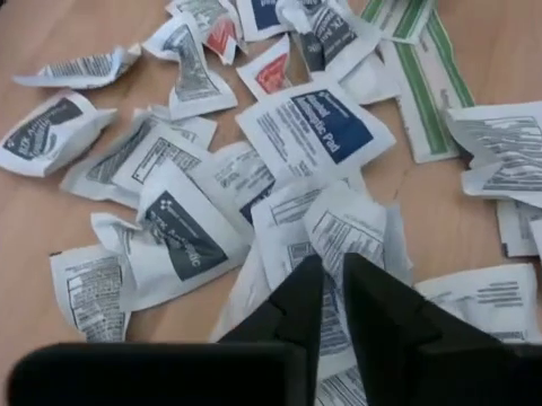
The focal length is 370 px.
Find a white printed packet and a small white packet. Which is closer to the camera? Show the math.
White printed packet: at (86, 266), depth ≈ 14.7 cm
Small white packet: at (262, 73), depth ≈ 17.7 cm
Depths: 14.7 < 17.7
Closer to the camera: white printed packet
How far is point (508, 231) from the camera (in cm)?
13.9
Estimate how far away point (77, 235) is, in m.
0.16
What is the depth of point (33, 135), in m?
0.17
